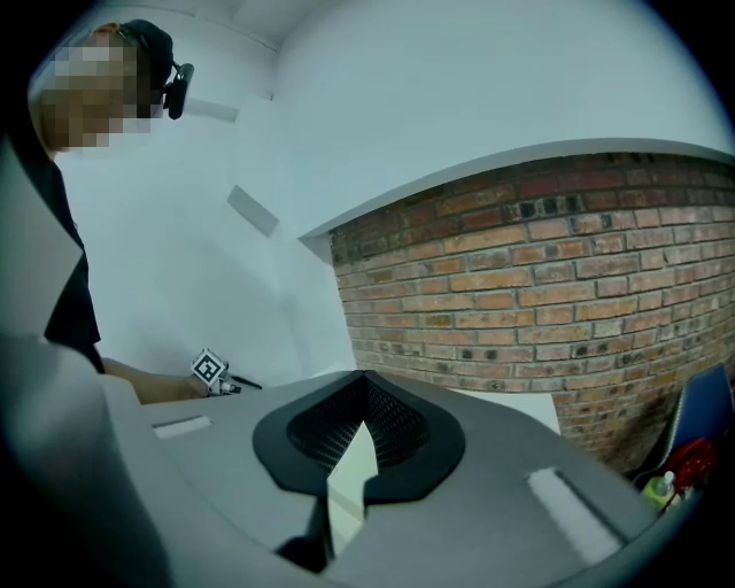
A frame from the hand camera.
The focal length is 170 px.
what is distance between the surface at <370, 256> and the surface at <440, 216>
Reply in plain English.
~286 millimeters
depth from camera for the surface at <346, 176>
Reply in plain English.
I'd estimate 452 millimeters.
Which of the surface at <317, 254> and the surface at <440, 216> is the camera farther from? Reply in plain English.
The surface at <317, 254> is farther.
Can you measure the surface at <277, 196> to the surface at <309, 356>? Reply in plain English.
646 millimeters
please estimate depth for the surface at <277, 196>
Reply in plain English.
It's roughly 583 millimeters from the lens.
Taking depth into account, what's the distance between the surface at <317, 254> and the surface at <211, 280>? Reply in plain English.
I get 432 millimeters.
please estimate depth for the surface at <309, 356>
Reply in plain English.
Depth: 648 millimeters.
